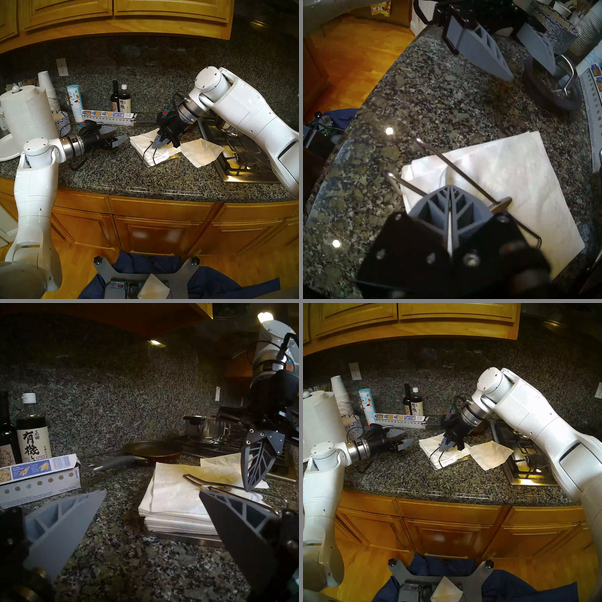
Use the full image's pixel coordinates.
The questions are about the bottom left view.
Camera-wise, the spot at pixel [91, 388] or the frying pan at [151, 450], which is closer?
The spot at pixel [91, 388].
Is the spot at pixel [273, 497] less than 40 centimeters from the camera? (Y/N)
Y.
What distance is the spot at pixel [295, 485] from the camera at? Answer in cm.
Approximately 31.4 centimeters.
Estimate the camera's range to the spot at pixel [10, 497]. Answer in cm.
Approximately 22.0 centimeters.
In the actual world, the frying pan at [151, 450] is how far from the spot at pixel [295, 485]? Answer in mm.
Approximately 451 millimeters.
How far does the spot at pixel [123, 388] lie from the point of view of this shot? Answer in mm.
Approximately 540 millimeters.
